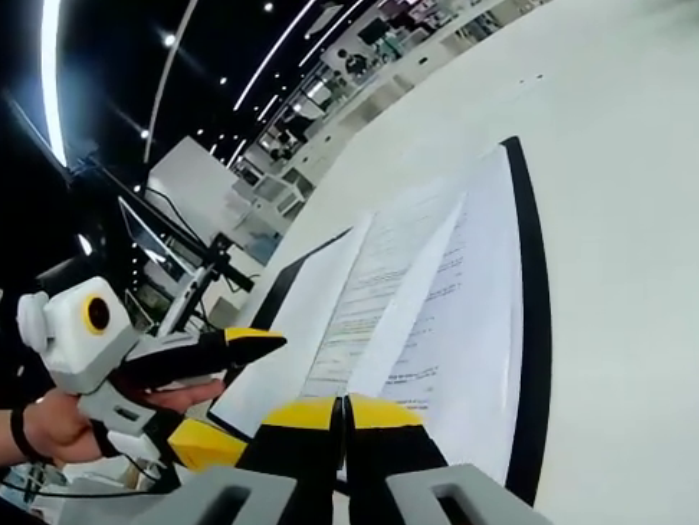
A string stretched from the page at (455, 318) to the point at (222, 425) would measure 13.5 inches.
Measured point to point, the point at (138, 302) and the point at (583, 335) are 64.9 inches apart.
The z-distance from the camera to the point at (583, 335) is 4.4 inches.
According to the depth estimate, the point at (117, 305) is 6.9 inches from the camera.
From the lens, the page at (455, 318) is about 6.9 inches away.
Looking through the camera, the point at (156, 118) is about 123.9 inches away.
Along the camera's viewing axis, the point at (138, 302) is 49.5 inches out.
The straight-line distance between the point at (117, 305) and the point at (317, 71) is 238.4 inches.
